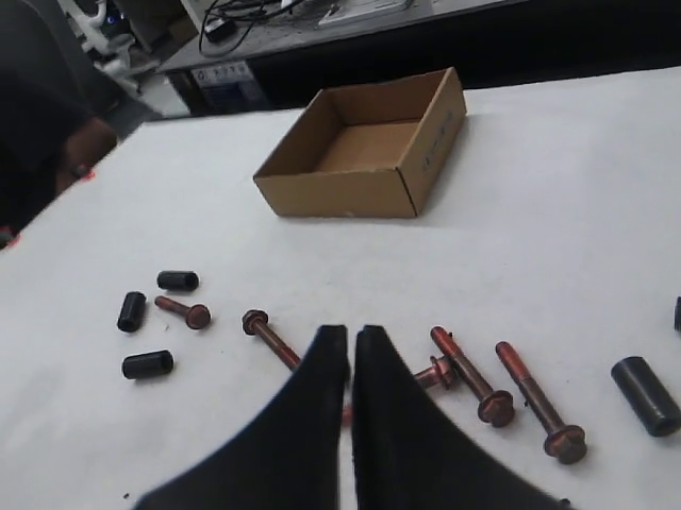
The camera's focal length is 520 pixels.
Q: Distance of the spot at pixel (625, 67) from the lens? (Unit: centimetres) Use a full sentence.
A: The camera sees the spot at pixel (625, 67) at a depth of 48.7 centimetres.
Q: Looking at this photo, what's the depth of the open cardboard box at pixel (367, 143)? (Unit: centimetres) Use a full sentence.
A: The camera sees the open cardboard box at pixel (367, 143) at a depth of 53.2 centimetres.
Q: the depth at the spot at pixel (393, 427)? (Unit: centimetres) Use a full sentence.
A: The distance between the lens and the spot at pixel (393, 427) is 7.9 centimetres.
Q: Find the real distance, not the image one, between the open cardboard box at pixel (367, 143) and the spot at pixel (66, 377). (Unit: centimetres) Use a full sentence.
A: The 3D distance between the open cardboard box at pixel (367, 143) and the spot at pixel (66, 377) comes to 34.4 centimetres.
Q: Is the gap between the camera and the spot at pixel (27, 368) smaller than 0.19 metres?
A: no
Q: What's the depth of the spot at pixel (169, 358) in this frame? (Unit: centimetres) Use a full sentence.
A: Relative to the camera, the spot at pixel (169, 358) sits at a depth of 39.3 centimetres.
